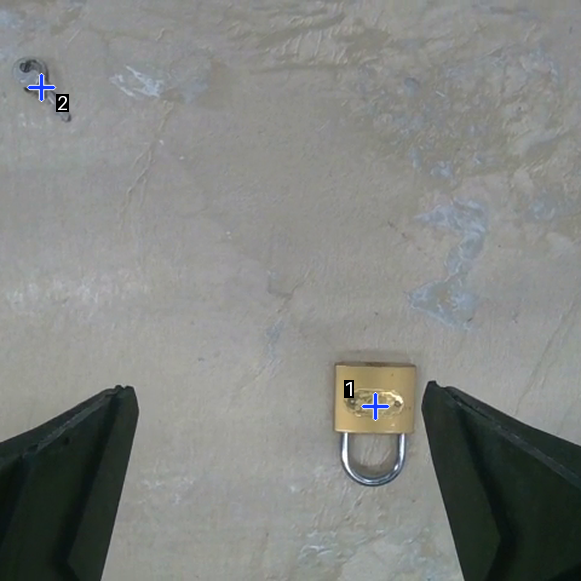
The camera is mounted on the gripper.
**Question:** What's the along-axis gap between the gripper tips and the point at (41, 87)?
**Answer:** 15.6 centimetres

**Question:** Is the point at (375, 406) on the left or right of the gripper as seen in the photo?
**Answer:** right

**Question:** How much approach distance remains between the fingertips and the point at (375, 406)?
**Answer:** 4.5 centimetres

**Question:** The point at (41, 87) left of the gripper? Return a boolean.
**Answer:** true

